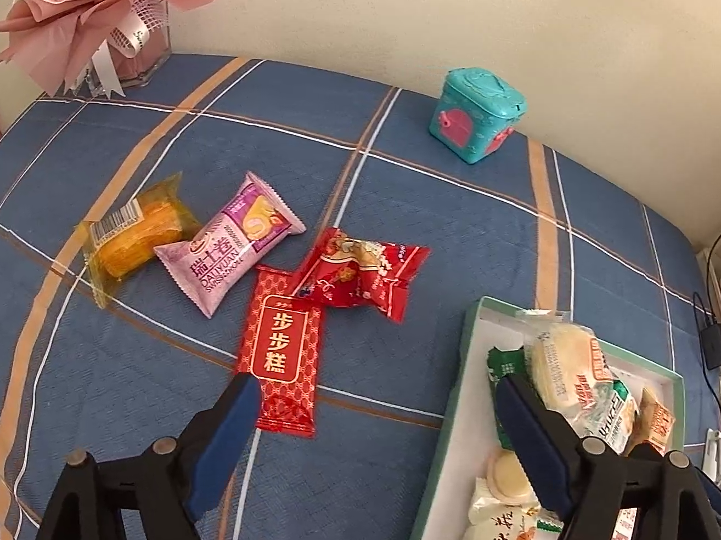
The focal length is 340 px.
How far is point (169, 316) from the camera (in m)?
0.218
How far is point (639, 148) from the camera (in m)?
0.384
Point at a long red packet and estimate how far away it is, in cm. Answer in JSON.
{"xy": [282, 349], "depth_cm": 21.9}
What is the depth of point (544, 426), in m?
0.078
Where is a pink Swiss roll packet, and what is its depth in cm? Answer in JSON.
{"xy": [232, 245], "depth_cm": 22.0}
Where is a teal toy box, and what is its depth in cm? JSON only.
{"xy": [479, 116], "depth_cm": 30.0}
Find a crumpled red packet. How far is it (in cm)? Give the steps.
Position in the image: (361, 272)
Endpoints: (302, 262), (410, 284)
Size in pixels = sqrt((410 - 302)^2 + (284 - 262)^2) = 110 px
Actual size: about 7.7 cm
Distance from the camera = focal length * actual size / size in pixels = 340 * 7.7 / 110 = 23.8 cm
